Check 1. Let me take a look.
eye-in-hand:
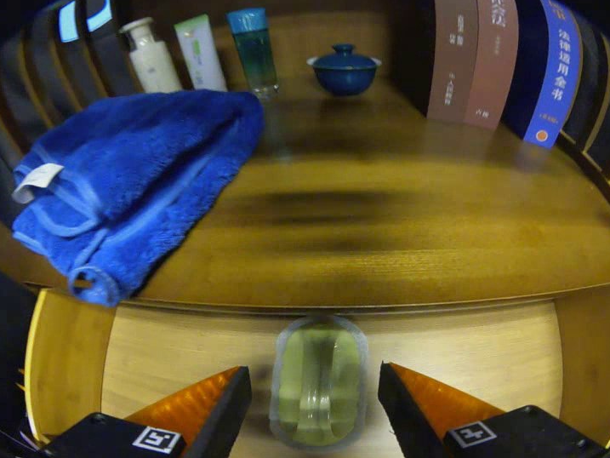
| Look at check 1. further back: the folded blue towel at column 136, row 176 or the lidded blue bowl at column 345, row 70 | the lidded blue bowl |
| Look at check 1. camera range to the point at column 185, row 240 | 0.155 metres |
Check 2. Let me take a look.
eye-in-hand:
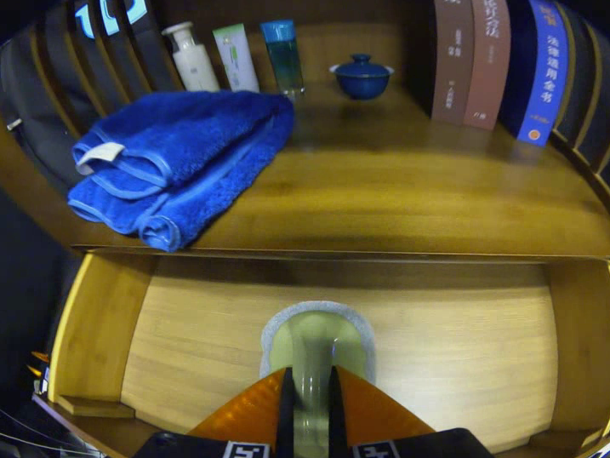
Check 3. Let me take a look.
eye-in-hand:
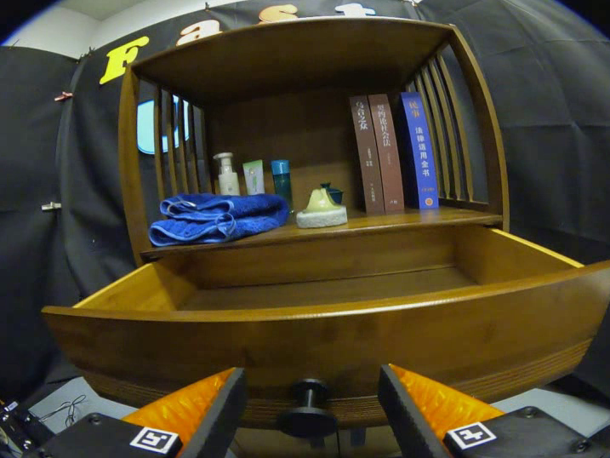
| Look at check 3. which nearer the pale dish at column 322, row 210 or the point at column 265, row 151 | the pale dish at column 322, row 210 |
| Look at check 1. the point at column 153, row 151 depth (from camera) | 0.132 metres |
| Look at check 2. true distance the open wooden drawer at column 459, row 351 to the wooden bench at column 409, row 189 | 0.167 metres |
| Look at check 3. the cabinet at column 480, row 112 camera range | 0.316 metres |
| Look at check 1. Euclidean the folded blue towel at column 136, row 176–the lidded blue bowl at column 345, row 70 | 0.213 metres |
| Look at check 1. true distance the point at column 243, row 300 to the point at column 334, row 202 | 0.082 metres |
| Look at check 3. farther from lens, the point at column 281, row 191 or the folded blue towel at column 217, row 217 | the point at column 281, row 191 |
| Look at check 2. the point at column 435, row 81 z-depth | 0.218 metres |
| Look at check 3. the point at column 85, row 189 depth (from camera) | 0.967 metres |
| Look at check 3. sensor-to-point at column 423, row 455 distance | 0.054 metres |
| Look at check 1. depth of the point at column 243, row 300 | 0.125 metres |
